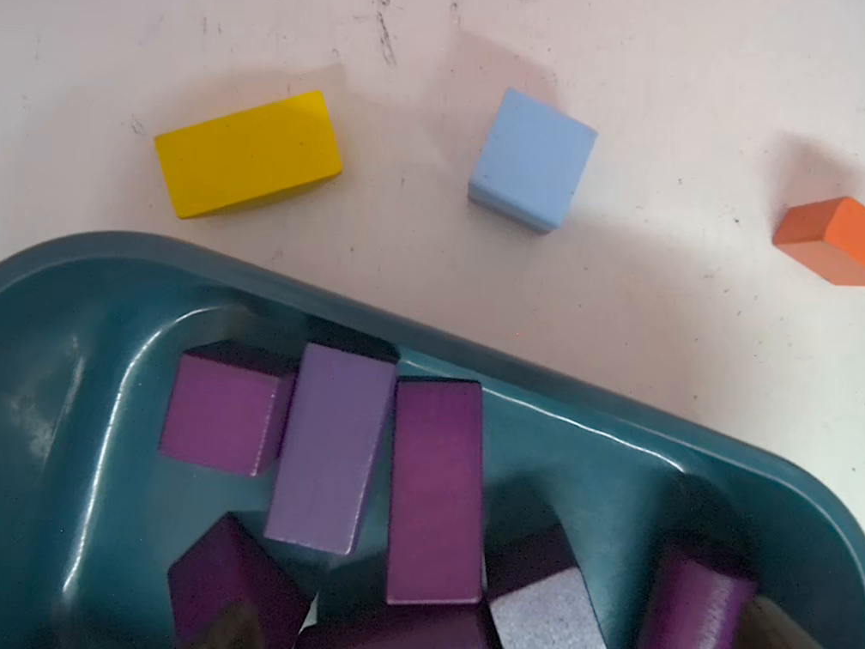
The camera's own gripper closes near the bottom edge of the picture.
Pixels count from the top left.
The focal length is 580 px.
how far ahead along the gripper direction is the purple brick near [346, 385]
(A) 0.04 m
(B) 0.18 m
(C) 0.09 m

C

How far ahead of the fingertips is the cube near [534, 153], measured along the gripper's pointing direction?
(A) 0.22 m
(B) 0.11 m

B

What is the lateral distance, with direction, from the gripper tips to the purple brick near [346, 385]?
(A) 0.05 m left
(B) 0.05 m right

A

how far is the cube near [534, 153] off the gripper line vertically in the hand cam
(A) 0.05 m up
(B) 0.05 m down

A

